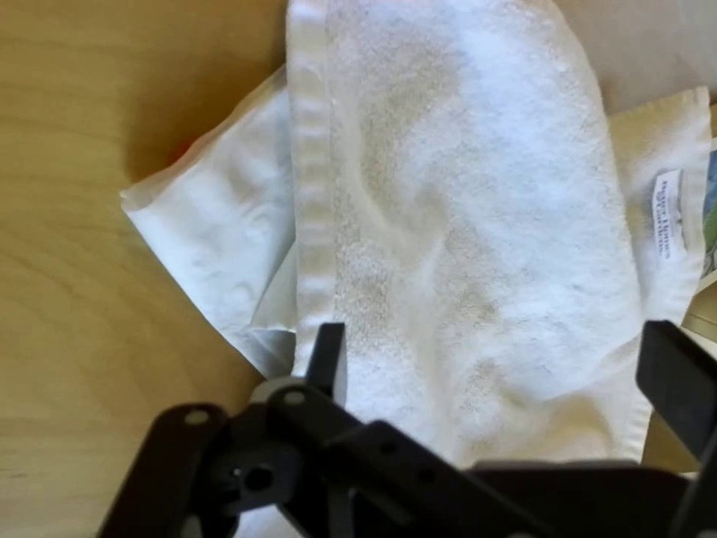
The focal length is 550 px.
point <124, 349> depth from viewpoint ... 20.9 cm
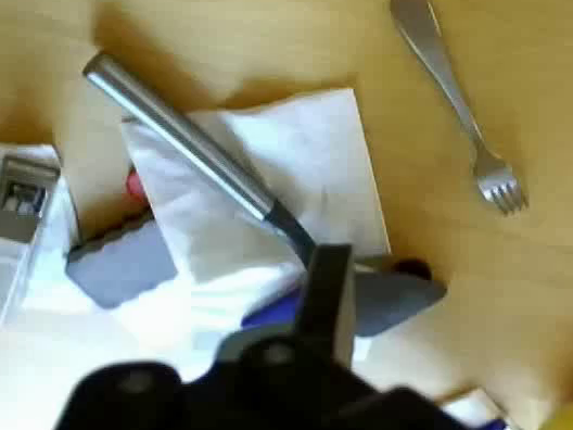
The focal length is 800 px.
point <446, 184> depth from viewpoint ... 59.5 cm
